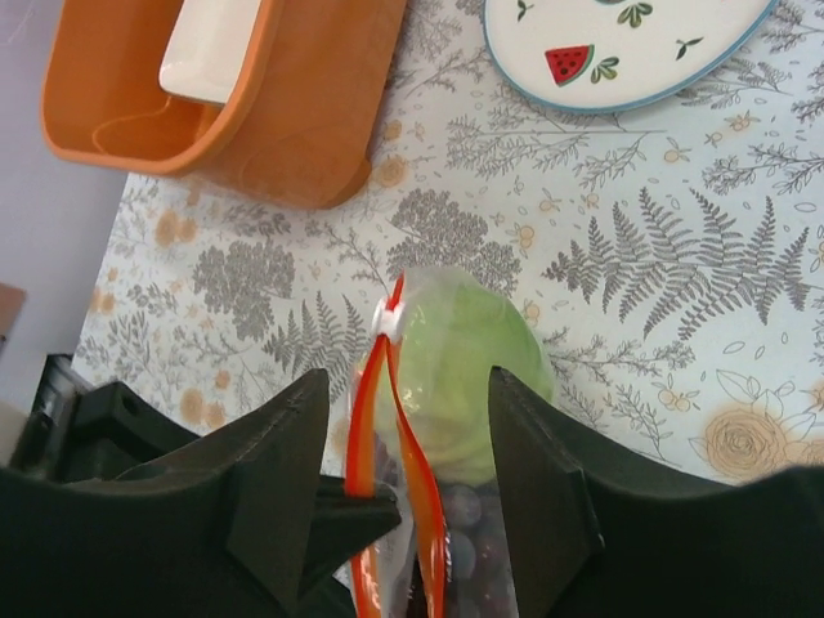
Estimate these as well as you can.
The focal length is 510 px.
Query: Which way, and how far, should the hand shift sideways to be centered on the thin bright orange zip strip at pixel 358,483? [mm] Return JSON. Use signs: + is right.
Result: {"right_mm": -20}
